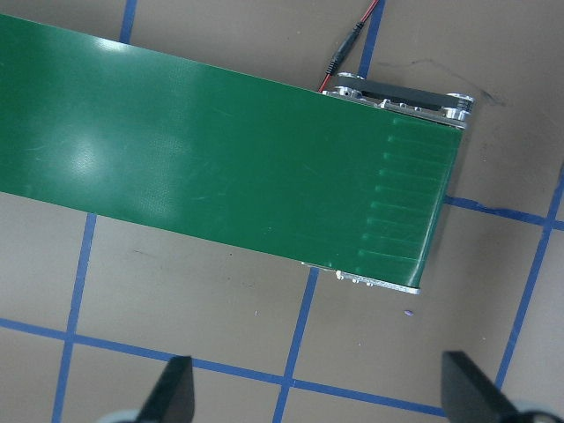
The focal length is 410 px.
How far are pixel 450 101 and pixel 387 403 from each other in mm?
336

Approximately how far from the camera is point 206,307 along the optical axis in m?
0.447

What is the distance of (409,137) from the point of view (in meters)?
0.360

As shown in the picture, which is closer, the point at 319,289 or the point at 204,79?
the point at 204,79

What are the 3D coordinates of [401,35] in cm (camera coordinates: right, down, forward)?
(11.8, -17.9, 41.5)

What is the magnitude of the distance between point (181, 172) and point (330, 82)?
0.177 metres

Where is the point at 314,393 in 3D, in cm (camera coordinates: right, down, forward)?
(3.2, 20.8, 46.3)

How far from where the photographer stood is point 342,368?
46.0 centimetres

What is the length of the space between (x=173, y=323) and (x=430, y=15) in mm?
423

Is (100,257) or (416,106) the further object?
(100,257)

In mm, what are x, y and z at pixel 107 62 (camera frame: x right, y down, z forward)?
(-153, -128, 349)

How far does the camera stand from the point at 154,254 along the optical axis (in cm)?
43.8

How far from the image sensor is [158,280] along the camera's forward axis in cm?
44.2

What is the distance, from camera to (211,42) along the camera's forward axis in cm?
41.1

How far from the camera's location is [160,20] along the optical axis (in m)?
0.407

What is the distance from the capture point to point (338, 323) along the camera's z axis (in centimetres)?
45.3

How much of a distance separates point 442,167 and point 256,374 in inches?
11.74

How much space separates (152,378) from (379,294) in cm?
27.0

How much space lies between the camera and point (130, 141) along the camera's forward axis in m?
0.358

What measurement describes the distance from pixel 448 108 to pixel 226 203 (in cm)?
21.4

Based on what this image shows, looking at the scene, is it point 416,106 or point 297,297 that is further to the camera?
point 297,297
